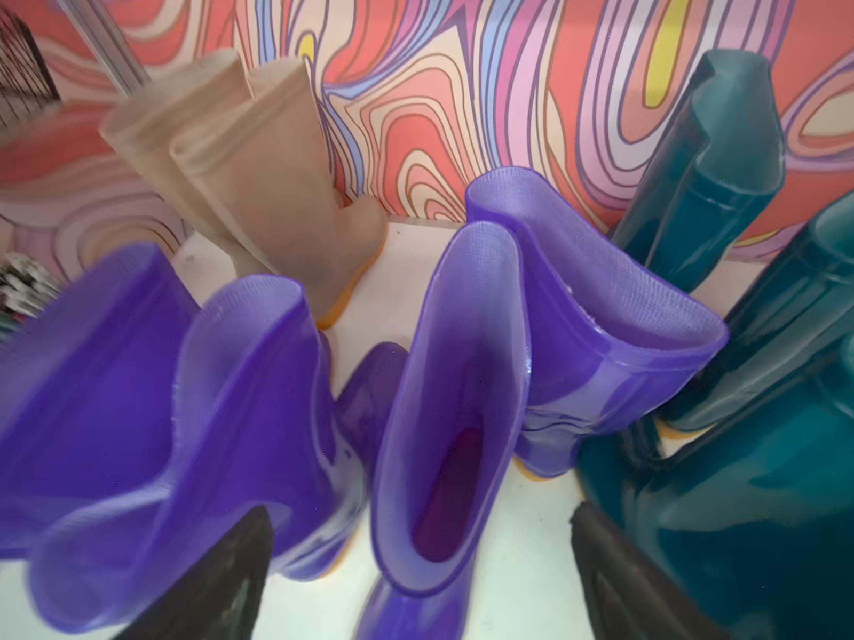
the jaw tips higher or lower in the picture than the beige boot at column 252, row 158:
Lower.
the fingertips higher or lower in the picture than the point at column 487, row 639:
Higher.
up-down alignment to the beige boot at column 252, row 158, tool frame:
Up: 6 cm.
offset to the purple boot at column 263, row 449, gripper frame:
Left: 9 cm, down: 5 cm and forward: 8 cm.
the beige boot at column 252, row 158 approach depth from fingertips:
29 cm.
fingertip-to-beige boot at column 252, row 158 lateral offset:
Left: 16 cm.
